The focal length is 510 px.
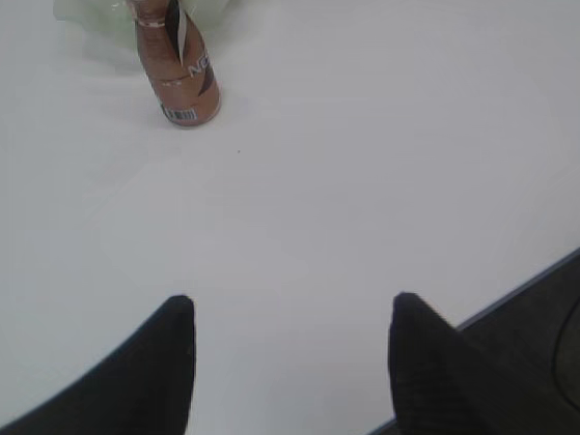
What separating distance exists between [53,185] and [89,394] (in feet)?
1.38

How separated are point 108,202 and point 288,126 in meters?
0.17

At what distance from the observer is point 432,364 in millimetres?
91

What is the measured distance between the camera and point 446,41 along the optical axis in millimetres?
503

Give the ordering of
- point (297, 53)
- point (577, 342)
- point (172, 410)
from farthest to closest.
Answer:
point (577, 342) > point (297, 53) > point (172, 410)

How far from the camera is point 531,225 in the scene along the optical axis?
38.0cm

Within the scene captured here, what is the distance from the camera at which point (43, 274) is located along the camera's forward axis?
15.84 inches

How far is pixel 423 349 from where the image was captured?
9.5 cm

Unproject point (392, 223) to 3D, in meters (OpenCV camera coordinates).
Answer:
(0.079, 0.004, 0.394)

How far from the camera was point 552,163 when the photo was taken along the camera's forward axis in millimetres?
409

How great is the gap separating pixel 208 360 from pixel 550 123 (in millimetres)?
335

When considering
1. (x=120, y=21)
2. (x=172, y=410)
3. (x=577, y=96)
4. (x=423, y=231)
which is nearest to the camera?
(x=172, y=410)

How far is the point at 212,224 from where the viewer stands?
0.41 m

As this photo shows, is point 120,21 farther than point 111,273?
Yes

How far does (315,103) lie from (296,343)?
9.11 inches

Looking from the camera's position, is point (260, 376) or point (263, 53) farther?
point (263, 53)

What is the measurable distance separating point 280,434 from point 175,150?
26.0 cm

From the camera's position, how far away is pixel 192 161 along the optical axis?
0.45 metres

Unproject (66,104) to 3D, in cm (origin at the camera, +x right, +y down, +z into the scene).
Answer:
(-22.7, -11.6, 51.5)

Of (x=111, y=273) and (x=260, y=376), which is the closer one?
(x=260, y=376)

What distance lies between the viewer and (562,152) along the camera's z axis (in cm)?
41.4

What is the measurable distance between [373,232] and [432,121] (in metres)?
0.13

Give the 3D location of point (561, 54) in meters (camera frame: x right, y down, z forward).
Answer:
(0.252, -0.152, 0.476)
